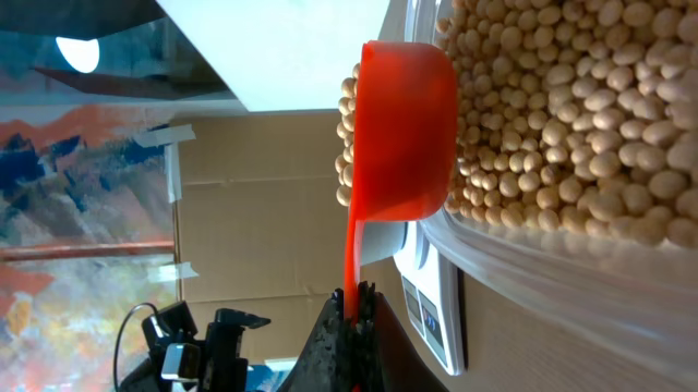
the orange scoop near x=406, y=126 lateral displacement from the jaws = 0.7 inches to the right
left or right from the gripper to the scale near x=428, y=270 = right
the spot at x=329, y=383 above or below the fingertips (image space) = below
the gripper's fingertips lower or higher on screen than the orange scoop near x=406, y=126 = lower
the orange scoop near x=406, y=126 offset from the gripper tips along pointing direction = 1.0 inches
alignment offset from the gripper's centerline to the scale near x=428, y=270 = 2.9 inches to the right, 5.1 inches down
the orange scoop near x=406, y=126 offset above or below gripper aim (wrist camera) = 1.9 inches up
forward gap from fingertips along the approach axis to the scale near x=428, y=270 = 7.8 inches
